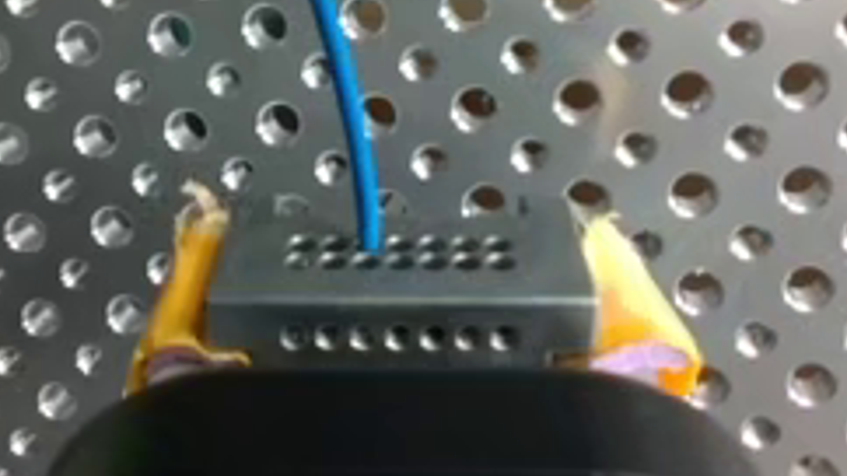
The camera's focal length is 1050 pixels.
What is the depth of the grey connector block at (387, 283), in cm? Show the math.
Physical span ≈ 4.2 cm
Edge pixels: (215, 283), (589, 283)
Span in the image = 589 - 215 = 374 px
Depth = focal length × physical span / span in the image = 1050 × 4.2 / 374 = 11.8 cm
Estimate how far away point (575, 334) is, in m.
0.117
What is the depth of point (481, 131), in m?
0.208
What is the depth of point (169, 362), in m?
0.117
